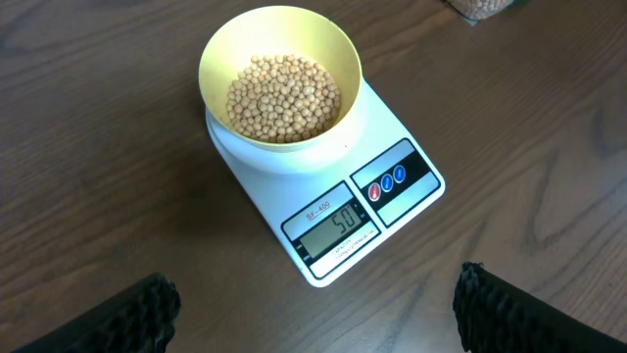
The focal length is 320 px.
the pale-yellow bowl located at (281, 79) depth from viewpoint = 27cm.
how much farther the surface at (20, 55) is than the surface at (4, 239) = 5cm.
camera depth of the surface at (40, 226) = 26cm.
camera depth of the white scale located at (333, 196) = 27cm.
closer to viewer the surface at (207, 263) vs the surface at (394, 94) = The surface at (207, 263).
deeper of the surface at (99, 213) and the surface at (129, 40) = The surface at (129, 40).
